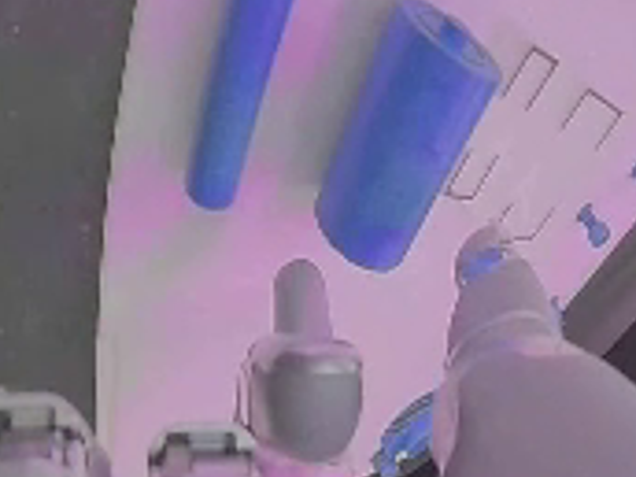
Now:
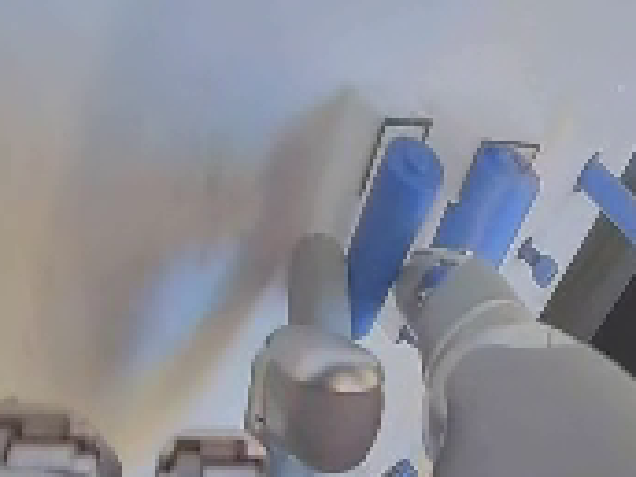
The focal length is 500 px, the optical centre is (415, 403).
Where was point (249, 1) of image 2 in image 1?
out of view
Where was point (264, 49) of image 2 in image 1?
out of view
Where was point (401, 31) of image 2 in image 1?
out of view
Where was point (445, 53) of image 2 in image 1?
[570, 17]
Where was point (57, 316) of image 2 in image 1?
[284, 93]
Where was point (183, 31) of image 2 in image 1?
out of view
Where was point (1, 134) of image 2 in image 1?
out of view
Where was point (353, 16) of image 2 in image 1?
out of view
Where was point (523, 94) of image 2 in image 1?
[611, 72]
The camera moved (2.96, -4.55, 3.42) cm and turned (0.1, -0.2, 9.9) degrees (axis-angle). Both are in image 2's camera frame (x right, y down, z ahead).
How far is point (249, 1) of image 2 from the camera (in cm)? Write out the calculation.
Match in image 1: out of view, so can't triangulate
Depth ≈ 8.0 cm
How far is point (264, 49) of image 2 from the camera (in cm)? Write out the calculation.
Match in image 1: out of view, so can't triangulate
Depth ≈ 9.0 cm
